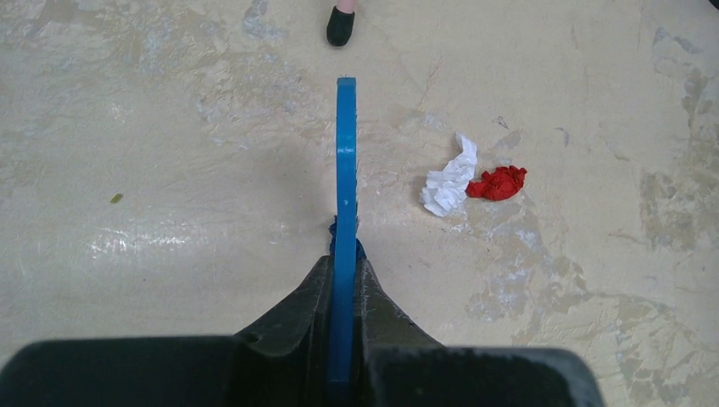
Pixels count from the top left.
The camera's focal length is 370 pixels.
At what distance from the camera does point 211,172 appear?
26.0 centimetres
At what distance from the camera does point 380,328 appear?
8.0 centimetres
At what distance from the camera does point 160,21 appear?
26.3 centimetres
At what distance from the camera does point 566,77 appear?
35.9 centimetres
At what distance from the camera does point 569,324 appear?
32.5 centimetres
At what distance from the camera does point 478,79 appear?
33.1 centimetres
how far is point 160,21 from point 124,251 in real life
16.7 centimetres
